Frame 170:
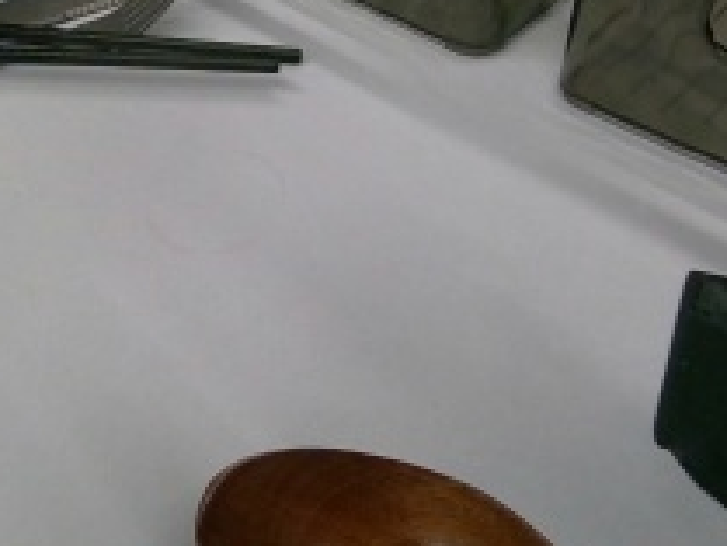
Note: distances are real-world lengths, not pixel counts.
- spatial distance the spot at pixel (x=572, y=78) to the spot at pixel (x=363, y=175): 6 cm
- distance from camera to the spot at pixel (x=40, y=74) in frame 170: 24 cm
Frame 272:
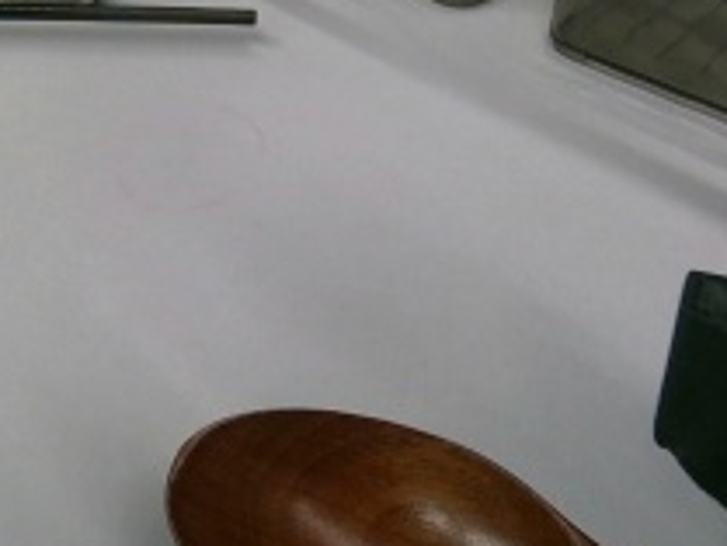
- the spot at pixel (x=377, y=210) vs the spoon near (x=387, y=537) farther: the spot at pixel (x=377, y=210)
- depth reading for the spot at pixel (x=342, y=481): 12 cm
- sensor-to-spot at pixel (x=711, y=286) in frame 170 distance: 9 cm
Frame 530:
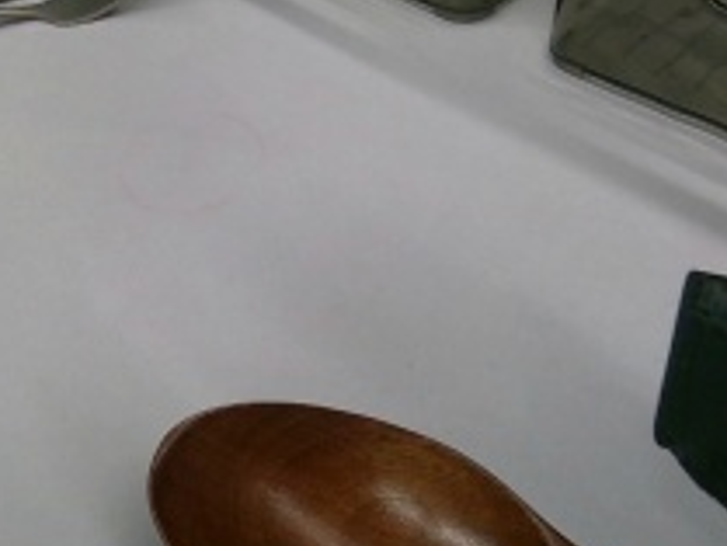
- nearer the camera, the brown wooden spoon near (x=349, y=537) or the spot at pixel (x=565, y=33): the brown wooden spoon near (x=349, y=537)
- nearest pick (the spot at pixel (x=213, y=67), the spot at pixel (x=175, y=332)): the spot at pixel (x=175, y=332)
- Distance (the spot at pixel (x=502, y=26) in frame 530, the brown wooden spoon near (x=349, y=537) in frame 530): 16 cm
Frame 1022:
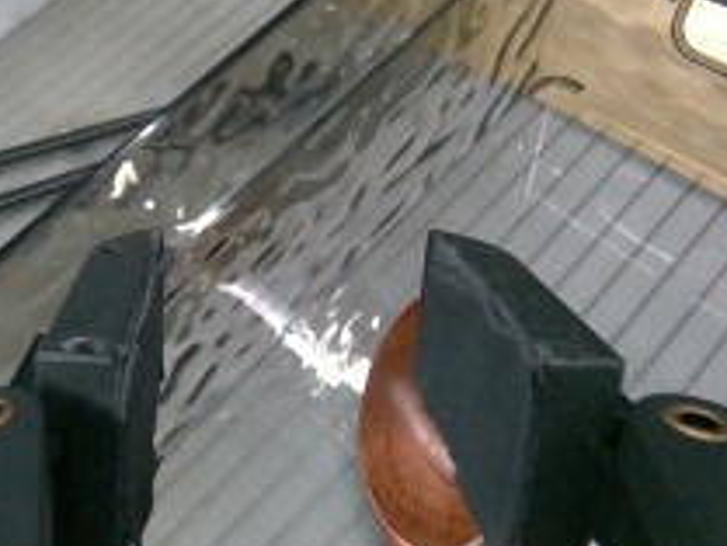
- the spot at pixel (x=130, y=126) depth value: 26 cm
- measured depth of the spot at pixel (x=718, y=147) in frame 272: 19 cm
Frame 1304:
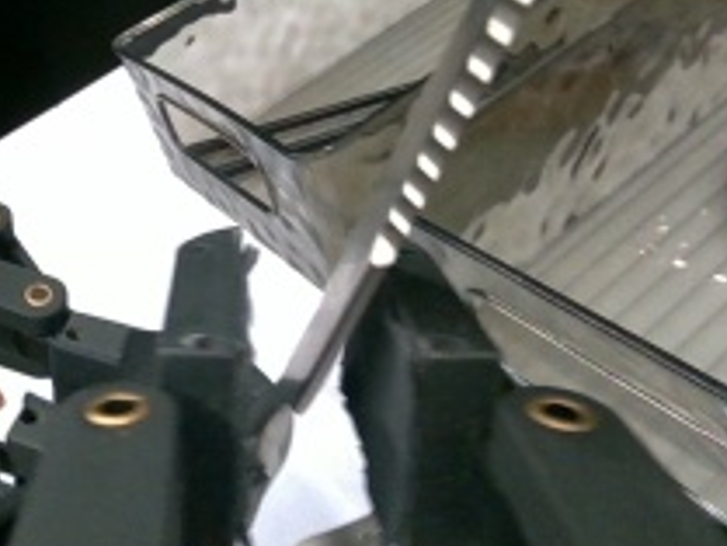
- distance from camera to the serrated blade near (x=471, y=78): 7 cm
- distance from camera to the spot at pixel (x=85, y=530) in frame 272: 13 cm
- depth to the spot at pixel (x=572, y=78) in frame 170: 22 cm
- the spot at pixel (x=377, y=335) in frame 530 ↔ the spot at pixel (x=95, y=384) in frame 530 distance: 6 cm
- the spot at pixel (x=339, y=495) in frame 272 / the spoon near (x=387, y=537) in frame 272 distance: 1 cm
